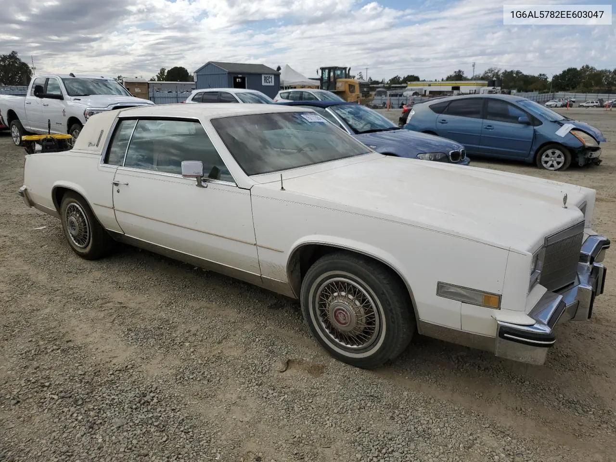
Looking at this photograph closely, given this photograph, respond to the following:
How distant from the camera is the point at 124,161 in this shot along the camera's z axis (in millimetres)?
4051

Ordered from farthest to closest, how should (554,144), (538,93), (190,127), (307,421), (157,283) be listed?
(538,93) > (554,144) > (157,283) > (190,127) > (307,421)

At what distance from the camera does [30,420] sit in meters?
2.51

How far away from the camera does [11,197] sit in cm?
757

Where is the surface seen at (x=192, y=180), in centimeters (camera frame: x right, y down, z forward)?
(-87, -38, 343)

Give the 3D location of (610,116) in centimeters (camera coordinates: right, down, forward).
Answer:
(1805, -684, 2725)

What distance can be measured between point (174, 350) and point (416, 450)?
1.73 meters

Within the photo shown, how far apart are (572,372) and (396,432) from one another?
1279 mm

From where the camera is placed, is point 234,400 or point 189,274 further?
point 189,274

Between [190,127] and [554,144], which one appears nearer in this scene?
[190,127]

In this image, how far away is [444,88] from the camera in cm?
4891

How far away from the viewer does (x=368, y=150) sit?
423 centimetres

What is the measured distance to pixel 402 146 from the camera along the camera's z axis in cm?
697

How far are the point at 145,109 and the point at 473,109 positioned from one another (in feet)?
26.2

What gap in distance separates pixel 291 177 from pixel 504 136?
793cm

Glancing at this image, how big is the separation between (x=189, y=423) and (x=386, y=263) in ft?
4.52

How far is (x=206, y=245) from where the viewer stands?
3459 millimetres

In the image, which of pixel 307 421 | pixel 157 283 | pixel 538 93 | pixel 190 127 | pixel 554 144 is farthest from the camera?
pixel 538 93

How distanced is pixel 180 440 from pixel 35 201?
3.91 m

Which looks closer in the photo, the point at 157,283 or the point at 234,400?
the point at 234,400

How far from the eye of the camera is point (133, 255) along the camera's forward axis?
4.95 meters

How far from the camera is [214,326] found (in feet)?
11.4

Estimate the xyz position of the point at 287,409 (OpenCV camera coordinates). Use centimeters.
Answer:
(-12, 101, 258)
